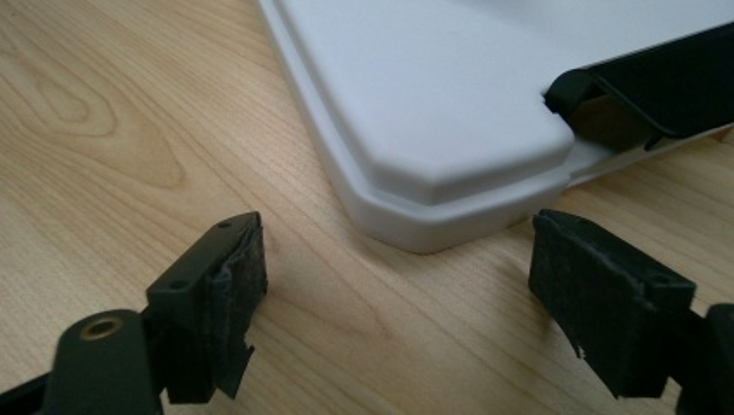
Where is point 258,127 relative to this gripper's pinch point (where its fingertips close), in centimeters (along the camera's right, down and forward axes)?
(-4.7, -3.5, 2.2)

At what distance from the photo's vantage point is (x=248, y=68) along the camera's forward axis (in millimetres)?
149

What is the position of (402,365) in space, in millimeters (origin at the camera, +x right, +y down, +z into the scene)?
(9, 41, 96)

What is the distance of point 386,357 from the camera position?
0.097 meters

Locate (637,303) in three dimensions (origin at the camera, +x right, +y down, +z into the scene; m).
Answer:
(0.043, 0.015, 0.059)

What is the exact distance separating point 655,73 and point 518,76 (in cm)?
3.1

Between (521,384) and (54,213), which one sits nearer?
(521,384)

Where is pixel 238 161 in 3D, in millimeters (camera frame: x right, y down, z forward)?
(-43, -15, 127)

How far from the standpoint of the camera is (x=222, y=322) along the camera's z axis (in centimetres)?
6.5

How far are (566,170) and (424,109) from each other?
1.67 inches

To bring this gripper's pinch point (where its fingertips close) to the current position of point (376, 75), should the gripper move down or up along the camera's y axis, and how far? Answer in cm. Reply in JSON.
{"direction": "up", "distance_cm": 4.4}

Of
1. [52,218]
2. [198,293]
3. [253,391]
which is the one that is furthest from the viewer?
[52,218]

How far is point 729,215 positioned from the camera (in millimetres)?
119

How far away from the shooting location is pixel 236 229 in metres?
0.081

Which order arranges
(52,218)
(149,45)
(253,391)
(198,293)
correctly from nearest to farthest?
(198,293) → (253,391) → (52,218) → (149,45)

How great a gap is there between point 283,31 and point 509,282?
0.111 metres

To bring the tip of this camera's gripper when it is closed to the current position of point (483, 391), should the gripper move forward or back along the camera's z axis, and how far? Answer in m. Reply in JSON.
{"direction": "back", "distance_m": 0.019}

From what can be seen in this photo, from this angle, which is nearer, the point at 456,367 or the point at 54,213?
the point at 456,367

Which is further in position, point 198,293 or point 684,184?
point 684,184

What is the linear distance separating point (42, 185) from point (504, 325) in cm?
15.0

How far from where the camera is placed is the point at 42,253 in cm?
11.0

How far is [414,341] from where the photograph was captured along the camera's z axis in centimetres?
9.9

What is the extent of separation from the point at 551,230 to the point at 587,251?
1.2 centimetres

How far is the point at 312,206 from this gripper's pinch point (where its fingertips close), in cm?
2.7

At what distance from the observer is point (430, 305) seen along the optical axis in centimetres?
10.4

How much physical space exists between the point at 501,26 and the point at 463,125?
43mm

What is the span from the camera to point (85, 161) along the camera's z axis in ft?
0.414
